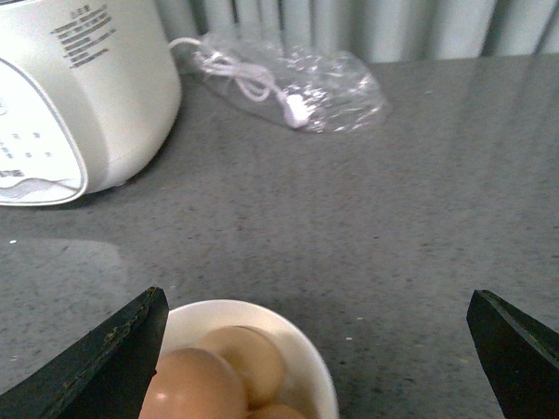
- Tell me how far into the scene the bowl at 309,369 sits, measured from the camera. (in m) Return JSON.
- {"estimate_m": 0.177}
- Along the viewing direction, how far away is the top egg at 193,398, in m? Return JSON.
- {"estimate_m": 0.134}
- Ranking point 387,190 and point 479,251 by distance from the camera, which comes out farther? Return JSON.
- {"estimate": "point 387,190"}
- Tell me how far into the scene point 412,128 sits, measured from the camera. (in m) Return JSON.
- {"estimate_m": 0.386}
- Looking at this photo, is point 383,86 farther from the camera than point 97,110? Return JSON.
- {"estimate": true}
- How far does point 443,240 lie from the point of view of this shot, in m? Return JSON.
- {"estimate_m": 0.279}
